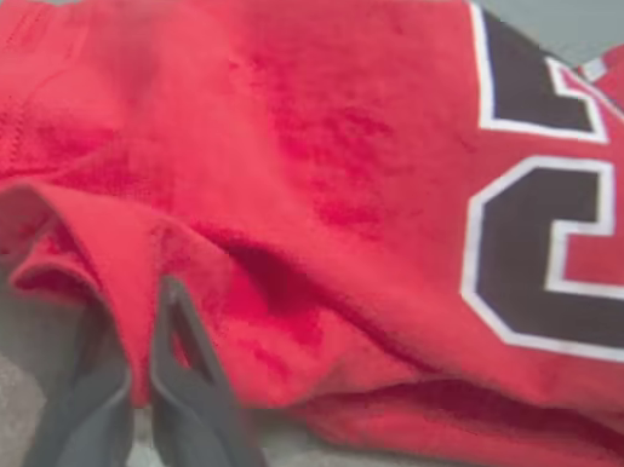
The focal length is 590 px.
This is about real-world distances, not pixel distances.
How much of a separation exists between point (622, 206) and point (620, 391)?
40 millimetres

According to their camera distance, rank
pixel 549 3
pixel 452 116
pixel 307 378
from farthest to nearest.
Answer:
1. pixel 549 3
2. pixel 452 116
3. pixel 307 378

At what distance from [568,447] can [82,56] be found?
0.546 feet

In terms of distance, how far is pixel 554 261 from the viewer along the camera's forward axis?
14.6cm

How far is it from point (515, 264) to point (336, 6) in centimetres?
7.7

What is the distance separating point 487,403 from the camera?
0.161m

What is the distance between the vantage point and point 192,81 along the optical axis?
0.487ft

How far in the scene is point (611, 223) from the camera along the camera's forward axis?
147 mm

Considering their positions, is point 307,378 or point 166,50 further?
point 166,50

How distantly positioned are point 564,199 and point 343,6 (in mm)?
70

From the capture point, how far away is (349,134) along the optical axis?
0.499 feet

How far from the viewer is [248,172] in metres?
0.142

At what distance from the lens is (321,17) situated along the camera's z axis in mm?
160

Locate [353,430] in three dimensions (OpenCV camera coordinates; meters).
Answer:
(0.010, 0.048, 0.150)

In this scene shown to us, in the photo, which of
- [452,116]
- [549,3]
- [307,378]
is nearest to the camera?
[307,378]

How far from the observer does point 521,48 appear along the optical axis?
16.0 centimetres

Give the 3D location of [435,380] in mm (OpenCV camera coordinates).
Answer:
(30, 37, 160)

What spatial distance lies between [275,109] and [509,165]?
5.5 centimetres

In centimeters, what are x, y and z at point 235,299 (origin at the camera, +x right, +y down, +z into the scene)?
(-1.7, 1.5, 13.3)

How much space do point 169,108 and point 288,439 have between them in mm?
87

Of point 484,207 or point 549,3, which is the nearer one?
point 484,207

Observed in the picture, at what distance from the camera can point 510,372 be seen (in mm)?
143
